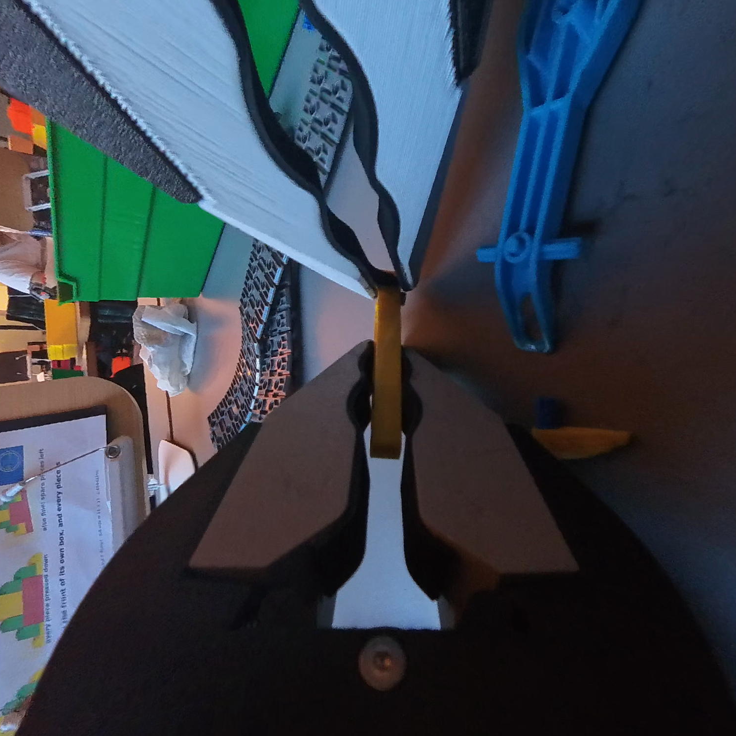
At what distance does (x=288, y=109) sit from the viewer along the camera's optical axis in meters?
0.227

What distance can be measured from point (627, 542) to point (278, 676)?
59mm

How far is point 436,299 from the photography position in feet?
0.458

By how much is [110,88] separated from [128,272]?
285 millimetres

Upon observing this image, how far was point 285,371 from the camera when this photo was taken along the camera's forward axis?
0.714 feet

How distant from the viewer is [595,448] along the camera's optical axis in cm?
9.2

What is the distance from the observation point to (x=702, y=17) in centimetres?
8.0

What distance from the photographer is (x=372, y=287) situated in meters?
0.134

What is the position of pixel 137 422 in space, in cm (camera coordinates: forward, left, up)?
(37.7, 21.1, -5.2)

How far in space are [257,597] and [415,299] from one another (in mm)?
113

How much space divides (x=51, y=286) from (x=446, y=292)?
2401 mm

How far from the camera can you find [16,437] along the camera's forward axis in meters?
0.357

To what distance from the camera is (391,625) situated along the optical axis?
16.4cm

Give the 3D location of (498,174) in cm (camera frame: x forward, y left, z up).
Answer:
(11.9, -3.9, 5.7)

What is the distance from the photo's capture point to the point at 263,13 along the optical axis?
0.682ft

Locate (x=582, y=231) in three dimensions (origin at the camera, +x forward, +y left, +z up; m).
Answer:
(0.099, -0.054, 0.034)

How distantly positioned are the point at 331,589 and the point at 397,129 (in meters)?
0.095
